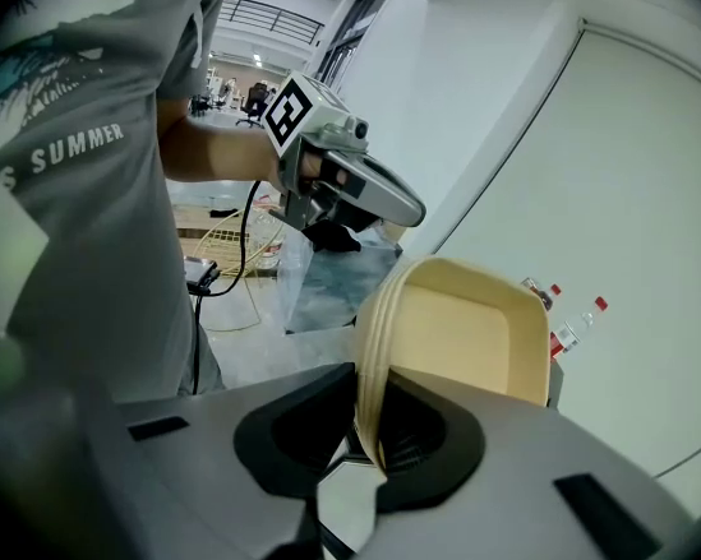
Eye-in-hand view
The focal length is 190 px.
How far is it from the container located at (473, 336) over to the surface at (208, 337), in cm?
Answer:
Best guess: 141.3 centimetres.
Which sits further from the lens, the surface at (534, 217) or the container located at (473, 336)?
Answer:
The surface at (534, 217) is deeper.
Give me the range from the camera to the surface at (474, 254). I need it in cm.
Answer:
About 94.7 centimetres.
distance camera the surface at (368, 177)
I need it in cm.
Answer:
The camera is 16.9 centimetres from the surface at (368, 177).
